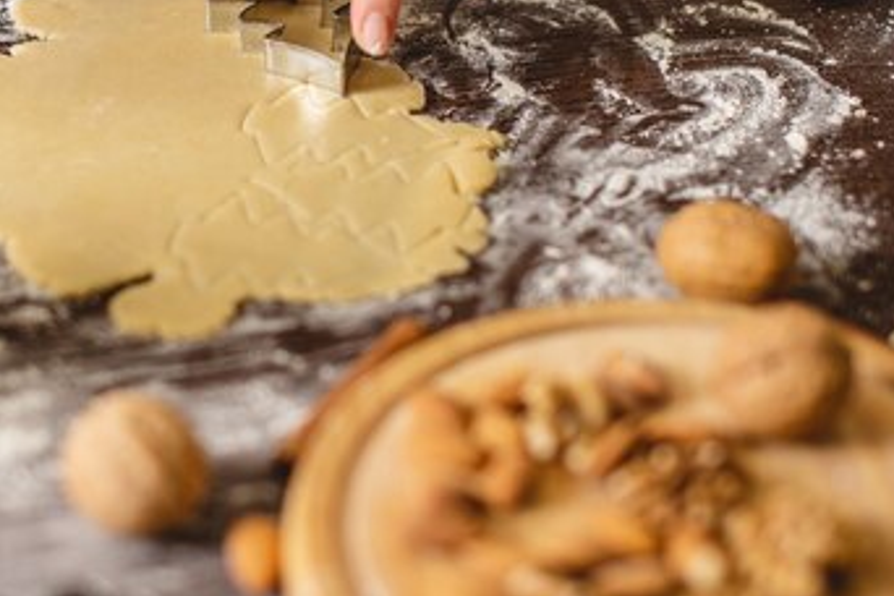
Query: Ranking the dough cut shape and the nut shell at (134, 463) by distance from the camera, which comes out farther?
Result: The dough cut shape
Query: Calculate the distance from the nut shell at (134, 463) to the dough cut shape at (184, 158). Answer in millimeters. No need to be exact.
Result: 201 millimetres
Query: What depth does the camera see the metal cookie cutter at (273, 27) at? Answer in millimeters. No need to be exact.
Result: 995 millimetres
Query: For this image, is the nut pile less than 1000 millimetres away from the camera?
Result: Yes
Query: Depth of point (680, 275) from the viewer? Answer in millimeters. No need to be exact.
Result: 840 millimetres
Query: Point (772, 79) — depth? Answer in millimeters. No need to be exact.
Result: 969 millimetres
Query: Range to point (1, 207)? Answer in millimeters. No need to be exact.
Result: 899 millimetres
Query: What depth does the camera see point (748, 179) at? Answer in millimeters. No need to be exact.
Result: 909 millimetres
